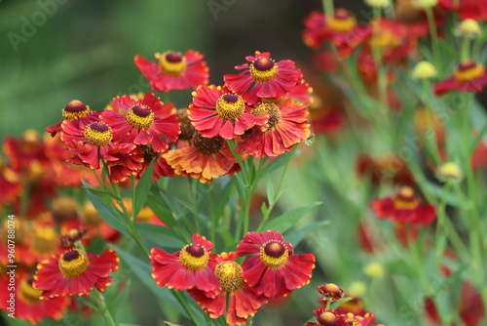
the yellow flower center located at (229,275) distance from viewpoint - 54.4 cm
which nearer the red flower located at (75,273) or the green stem located at (433,38) - the red flower
the green leaf located at (288,219) distance to camera - 61.3 cm
spatial distance the green leaf located at (288,219) to the yellow flower center located at (229,275) - 8.1 cm
the spot at pixel (240,97)/the spot at pixel (454,111) farther from lens - the spot at pixel (454,111)
